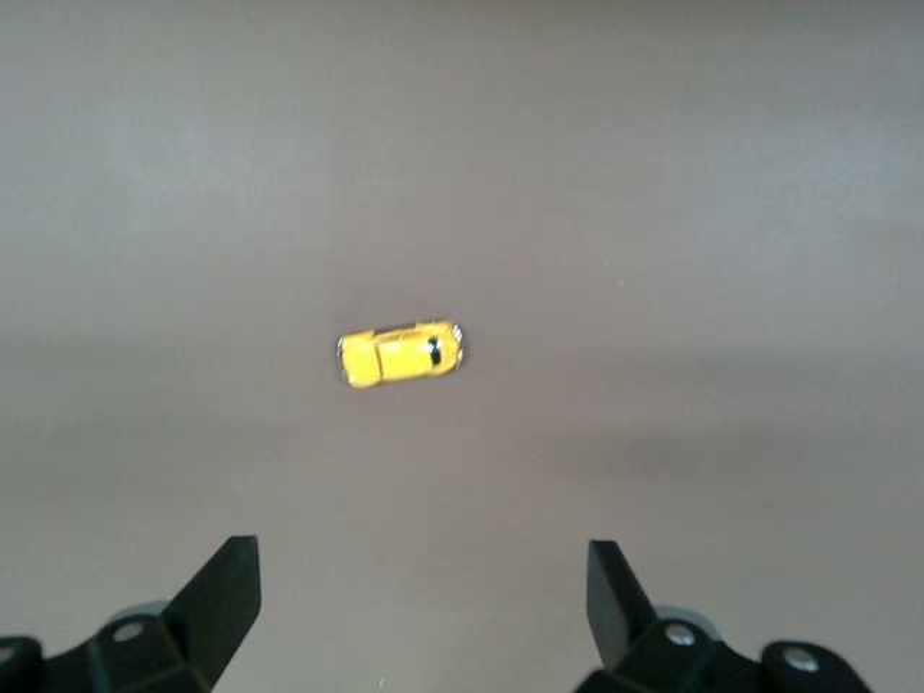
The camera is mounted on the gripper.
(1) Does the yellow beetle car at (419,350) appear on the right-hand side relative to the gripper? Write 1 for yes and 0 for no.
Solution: 0
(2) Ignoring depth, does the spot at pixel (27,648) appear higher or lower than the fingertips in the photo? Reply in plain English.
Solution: The spot at pixel (27,648) is lower in the photo.
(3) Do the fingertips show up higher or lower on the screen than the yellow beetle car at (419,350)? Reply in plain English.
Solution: The fingertips are lower in the image.
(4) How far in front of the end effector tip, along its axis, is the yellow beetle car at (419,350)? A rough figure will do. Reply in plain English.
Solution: The axial distance from the jaws to the yellow beetle car at (419,350) is 33 centimeters.
